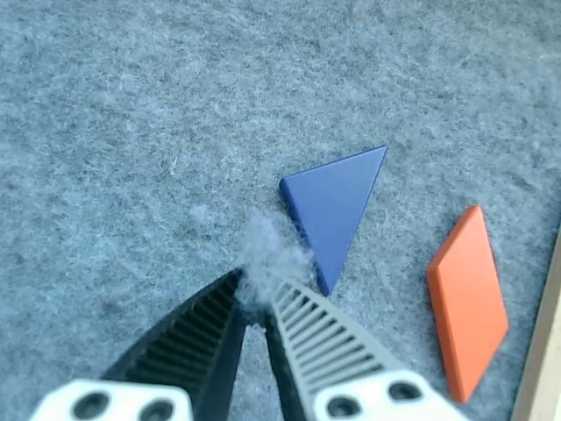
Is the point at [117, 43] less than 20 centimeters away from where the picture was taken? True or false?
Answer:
True
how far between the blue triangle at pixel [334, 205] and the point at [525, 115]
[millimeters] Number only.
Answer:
103
